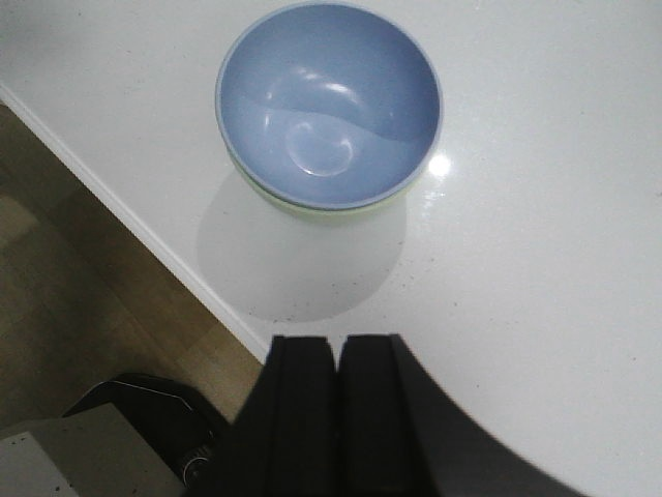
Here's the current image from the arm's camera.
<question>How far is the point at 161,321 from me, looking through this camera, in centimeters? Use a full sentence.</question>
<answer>The camera sees the point at 161,321 at a depth of 115.5 cm.</answer>
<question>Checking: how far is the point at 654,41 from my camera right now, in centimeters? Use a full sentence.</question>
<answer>From where the picture was taken, the point at 654,41 is about 44.1 cm away.</answer>
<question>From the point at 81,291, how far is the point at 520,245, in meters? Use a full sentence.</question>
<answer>In the real scene, the point at 81,291 and the point at 520,245 are separated by 1.092 m, point to point.</answer>
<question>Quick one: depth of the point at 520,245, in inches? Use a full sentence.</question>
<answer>Along the camera's viewing axis, the point at 520,245 is 14.1 in out.</answer>
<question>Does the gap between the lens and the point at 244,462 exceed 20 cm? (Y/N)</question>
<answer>N</answer>
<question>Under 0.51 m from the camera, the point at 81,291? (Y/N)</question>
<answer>N</answer>
